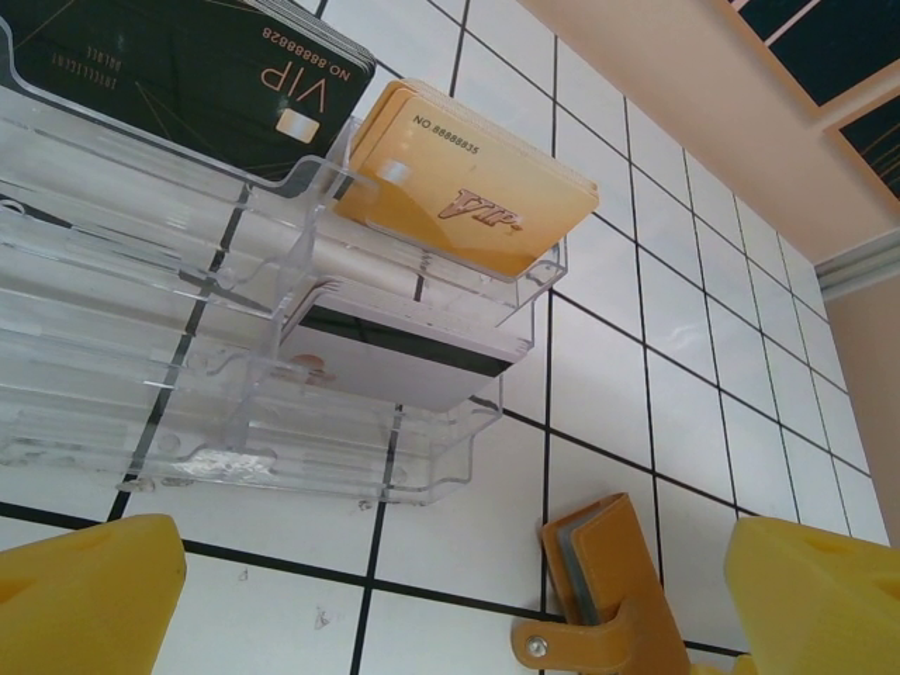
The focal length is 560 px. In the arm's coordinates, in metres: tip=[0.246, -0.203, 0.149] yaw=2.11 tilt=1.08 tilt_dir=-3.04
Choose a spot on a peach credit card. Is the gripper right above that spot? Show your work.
Peach credit card: pixel (467, 190)
Spot straight below the gripper: (205, 581)
Offset right in the image ~ 0.037 m
Offset up in the image ~ 0.125 m
Image right, in the arm's axes = (cos(yaw), sin(yaw)) = (cos(2.11), sin(2.11)) = (-0.513, 0.858)
Image up, in the arm's axes = (-sin(yaw), cos(yaw)) = (-0.858, -0.513)
Move = offset right * image right + offset up * image up = 0.037 * (-0.513, 0.858) + 0.125 * (-0.858, -0.513) = (-0.126, -0.032) m
New position = tip + move = (0.246, -0.203) + (-0.126, -0.032) = (0.120, -0.235) m
Distance to move = sqrt((-0.126)**2 + (-0.032)**2) = 0.130 m
Lined up (within 0.02 m)? 0.130 >= 0.02, so no
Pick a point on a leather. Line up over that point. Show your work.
Leather: pixel (636, 632)
Spot straight below the gripper: (205, 581)
Offset right in the image ~ 0.193 m
Offset up in the image ~ -0.018 m
Image right, in the arm's axes = (cos(yaw), sin(yaw)) = (cos(2.11), sin(2.11)) = (-0.513, 0.858)
Image up, in the arm's axes = (-sin(yaw), cos(yaw)) = (-0.858, -0.513)
Move = offset right * image right + offset up * image up = 0.193 * (-0.513, 0.858) + (-0.018) * (-0.858, -0.513) = (-0.084, 0.175) m
New position = tip + move = (0.246, -0.203) + (-0.084, 0.175) = (0.162, -0.028) m
Distance to move = sqrt((-0.084)**2 + 0.175**2) = 0.194 m
Lined up before the move (within 0.02 m)? 0.194 >= 0.02, so no
